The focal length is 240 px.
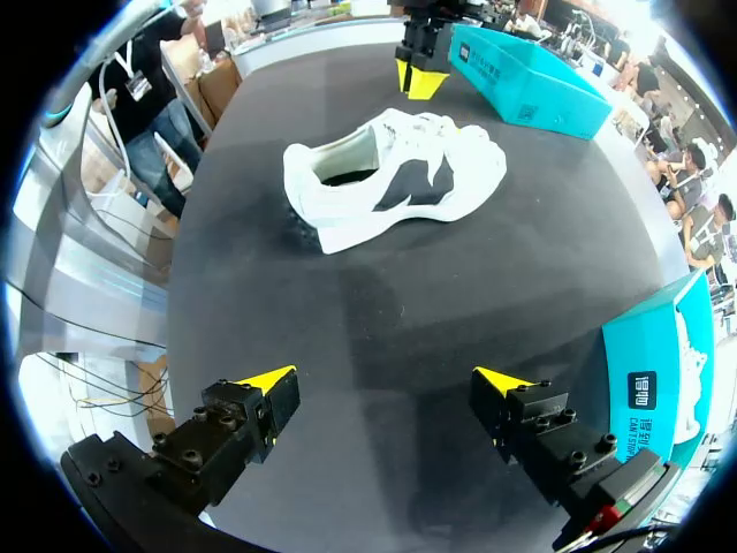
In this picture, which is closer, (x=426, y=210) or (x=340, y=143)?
(x=340, y=143)

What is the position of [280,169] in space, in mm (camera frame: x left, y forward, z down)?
(167, 331, -182)

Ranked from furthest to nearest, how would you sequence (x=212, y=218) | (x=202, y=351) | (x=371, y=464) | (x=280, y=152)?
(x=280, y=152) → (x=212, y=218) → (x=202, y=351) → (x=371, y=464)

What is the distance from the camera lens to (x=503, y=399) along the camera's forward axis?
0.07 metres

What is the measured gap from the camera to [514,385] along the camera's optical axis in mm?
79

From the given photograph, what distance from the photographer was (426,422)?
0.743 ft

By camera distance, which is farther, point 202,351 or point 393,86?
point 393,86

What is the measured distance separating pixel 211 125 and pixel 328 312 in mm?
1986

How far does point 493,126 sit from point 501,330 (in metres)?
0.38

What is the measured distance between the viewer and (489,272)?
0.900 ft

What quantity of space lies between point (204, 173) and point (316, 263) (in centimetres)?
34.5

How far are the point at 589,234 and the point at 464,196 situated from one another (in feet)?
0.81

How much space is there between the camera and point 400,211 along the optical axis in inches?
10.48

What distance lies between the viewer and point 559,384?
229 millimetres

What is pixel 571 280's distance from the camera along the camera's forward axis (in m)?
0.27

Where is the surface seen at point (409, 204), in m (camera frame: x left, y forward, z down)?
(-0.029, 0.278, -0.094)

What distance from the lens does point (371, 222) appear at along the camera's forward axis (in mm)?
269

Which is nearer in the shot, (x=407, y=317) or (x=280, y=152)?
(x=407, y=317)

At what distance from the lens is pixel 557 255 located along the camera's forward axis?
0.28 meters

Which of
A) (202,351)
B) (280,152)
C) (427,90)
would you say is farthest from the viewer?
(280,152)

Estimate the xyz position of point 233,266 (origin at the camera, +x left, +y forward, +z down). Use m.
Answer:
(0.207, 0.283, -0.023)

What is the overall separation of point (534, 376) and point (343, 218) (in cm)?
28.5

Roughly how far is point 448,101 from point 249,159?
0.41m
